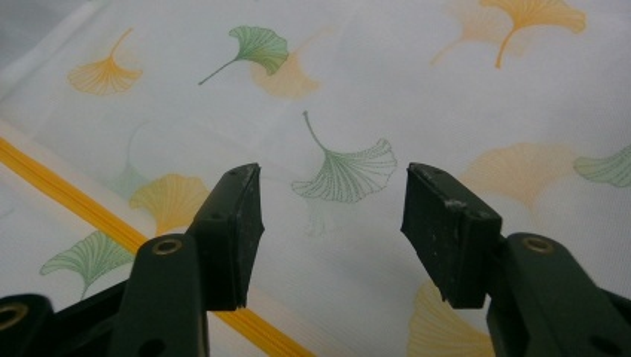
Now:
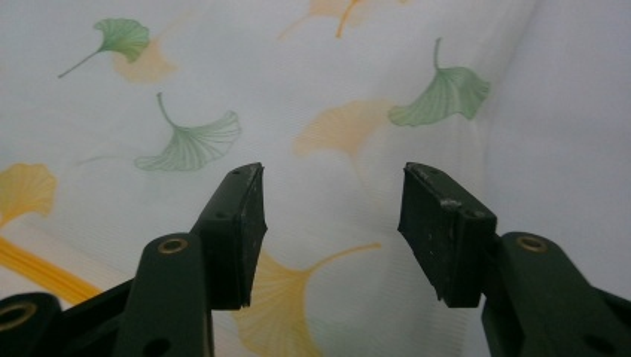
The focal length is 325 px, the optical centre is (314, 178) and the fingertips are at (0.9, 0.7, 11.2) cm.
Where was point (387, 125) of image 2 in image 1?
[574, 178]
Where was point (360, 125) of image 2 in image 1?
[538, 174]
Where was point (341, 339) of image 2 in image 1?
out of view
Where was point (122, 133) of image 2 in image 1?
[270, 151]
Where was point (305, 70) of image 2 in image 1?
[463, 102]
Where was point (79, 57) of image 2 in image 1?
[217, 64]
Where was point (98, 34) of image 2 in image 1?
[234, 42]
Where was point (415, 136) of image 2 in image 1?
[621, 198]
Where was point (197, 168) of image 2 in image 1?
[355, 201]
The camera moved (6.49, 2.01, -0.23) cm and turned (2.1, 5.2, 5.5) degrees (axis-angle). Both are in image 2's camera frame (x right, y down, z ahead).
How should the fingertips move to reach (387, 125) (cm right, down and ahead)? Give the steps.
In image 1: (574, 178)
Lens distortion: small
Without the rotation = (574, 178) rotated by (-2.1, -5.2, -5.5) degrees = (528, 168)
Parallax in x = 528 − 387 = 141 px
Pixels from centre = 528 − 314 = 214 px
Depth = (focal length × move right − pixels from centre × move ahead) / parallax = (325 × 6.49 − 214 × (-0.23)) / 141 = (2109.25 − (-49.22)) / 141 = 2158.47 / 141 = 15.3 cm
Right of the camera = (x − centre x) × depth / focal length = (387 − 314) × 15.3 / 325 = 3.4 cm
Down from the camera = (y − centre y) × depth / focal length = (125 − 178) × 15.3 / 325 = -2.5 cm
Offset = (right, down, depth) − fingertips = (3.4, -2.5, 15.3) − (0.9, 0.7, 11.2) = (2.5, -3.2, 4.1) cm
Between the fingers? no
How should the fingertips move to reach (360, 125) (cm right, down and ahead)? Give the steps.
In image 1: (538, 174)
Lens distortion: small
Without the rotation = (538, 174) rotated by (-2.1, -5.2, -5.5) degrees = (496, 167)
Parallax in x = 496 − 360 = 136 px
Pixels from centre = 496 − 314 = 182 px
Depth = (focal length × move right − pixels from centre × move ahead) / parallax = (325 × 6.49 − 182 × (-0.23)) / 136 = (2109.25 − (-41.86)) / 136 = 2151.11 / 136 = 15.8 cm
Right of the camera = (x − centre x) × depth / focal length = (360 − 314) × 15.8 / 325 = 2.2 cm
Down from the camera = (y − centre y) × depth / focal length = (125 − 178) × 15.8 / 325 = -2.6 cm
Offset = (right, down, depth) − fingertips = (2.2, -2.6, 15.8) − (0.9, 0.7, 11.2) = (1.3, -3.3, 4.6) cm
Between the fingers? no
